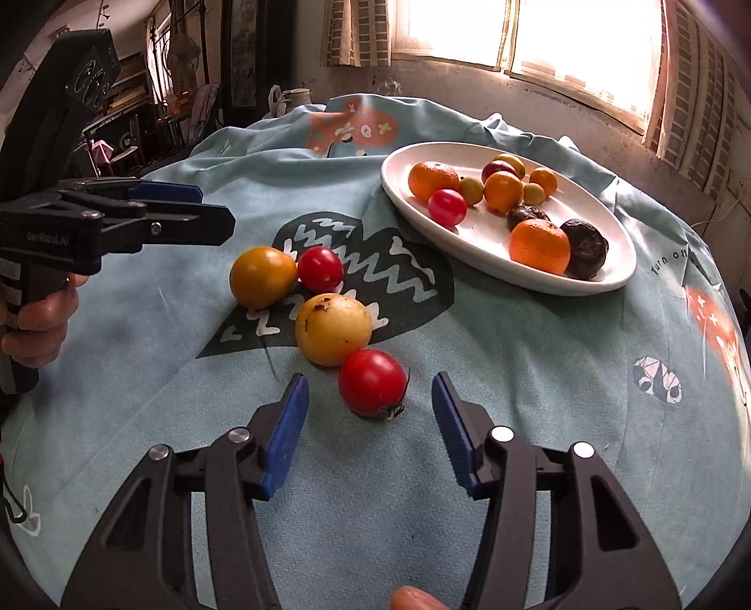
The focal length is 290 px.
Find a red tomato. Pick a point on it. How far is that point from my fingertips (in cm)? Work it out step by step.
Where the fingertips would meet: pixel (374, 385), depth ≈ 12.9 cm
Red tomato: pixel (319, 265), depth ≈ 16.9 cm
Forward = object depth − fingertip depth = 16.9 − 12.9 = 4.0 cm
Right of the fingertips ≈ -3.2 cm
Down from the fingertips ≈ -6.0 cm
Distance = √(forward² + right² + down²) = √(4.0² + (-3.2)² + (-6.0)²) = 7.9 cm
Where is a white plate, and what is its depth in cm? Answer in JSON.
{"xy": [470, 157], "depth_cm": 30.3}
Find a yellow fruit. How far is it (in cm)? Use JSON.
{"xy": [264, 274], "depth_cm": 15.5}
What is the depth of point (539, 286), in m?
0.155
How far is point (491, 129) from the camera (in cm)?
32.8
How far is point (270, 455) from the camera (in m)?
0.068
